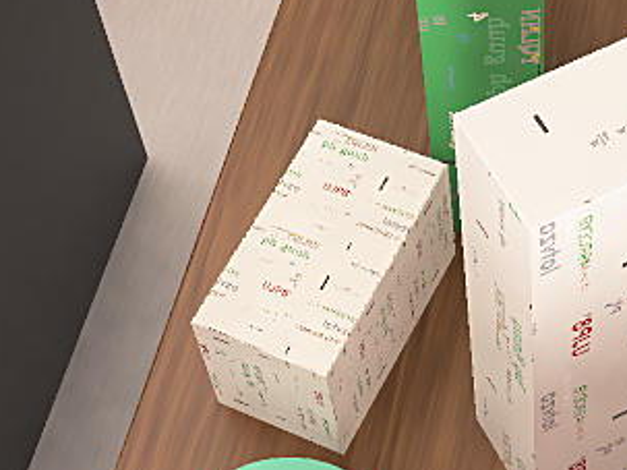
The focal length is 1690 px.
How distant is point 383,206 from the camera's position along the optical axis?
774 mm

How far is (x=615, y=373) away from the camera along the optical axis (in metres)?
0.684

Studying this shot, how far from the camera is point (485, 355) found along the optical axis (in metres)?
0.717

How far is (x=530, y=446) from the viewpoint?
709 millimetres
